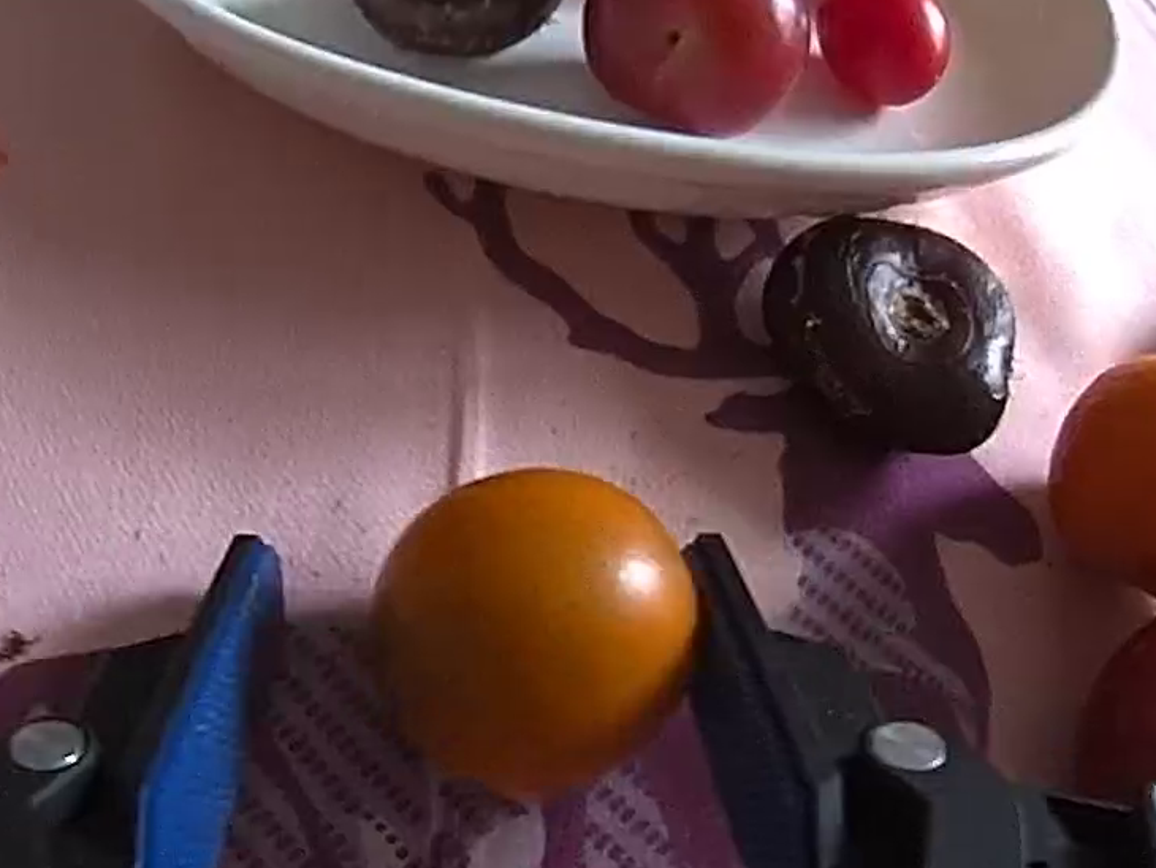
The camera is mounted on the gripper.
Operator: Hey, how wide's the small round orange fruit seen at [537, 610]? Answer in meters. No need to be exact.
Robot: approximately 0.04 m
